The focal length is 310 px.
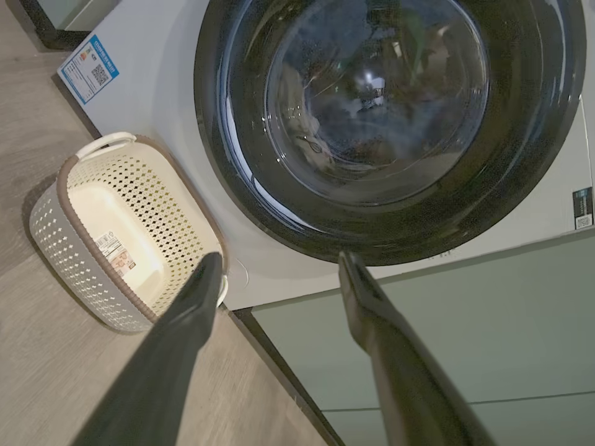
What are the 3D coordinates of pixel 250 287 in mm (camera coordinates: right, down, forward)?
(-103, 141, 662)

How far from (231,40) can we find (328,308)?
0.512 meters

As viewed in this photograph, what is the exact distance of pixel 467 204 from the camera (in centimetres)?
43.4

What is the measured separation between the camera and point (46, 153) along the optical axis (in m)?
0.473

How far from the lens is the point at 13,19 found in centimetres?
49.0

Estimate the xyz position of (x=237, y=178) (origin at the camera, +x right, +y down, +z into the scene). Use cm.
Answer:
(-9.7, -7.1, 48.5)

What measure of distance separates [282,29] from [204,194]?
12.00 inches

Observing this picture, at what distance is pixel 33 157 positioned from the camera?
0.453 m

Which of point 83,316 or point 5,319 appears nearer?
point 5,319

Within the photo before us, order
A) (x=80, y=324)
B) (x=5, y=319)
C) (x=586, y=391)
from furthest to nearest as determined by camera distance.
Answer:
1. (x=586, y=391)
2. (x=80, y=324)
3. (x=5, y=319)

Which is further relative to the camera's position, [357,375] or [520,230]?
[357,375]

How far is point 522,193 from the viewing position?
40.3cm

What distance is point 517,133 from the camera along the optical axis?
383 millimetres

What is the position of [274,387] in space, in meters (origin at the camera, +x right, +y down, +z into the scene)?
(-0.065, 0.449, 0.827)

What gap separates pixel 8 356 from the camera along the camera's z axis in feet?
1.160

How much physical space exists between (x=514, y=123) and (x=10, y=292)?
2.264 ft

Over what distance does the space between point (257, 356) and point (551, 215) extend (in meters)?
0.695

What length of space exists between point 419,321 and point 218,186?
0.463 m

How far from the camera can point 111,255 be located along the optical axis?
515mm

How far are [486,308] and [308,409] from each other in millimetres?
645

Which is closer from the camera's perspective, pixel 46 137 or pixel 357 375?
pixel 46 137

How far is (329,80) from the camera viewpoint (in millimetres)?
434

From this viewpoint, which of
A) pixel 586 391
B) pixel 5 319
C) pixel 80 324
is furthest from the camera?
pixel 586 391
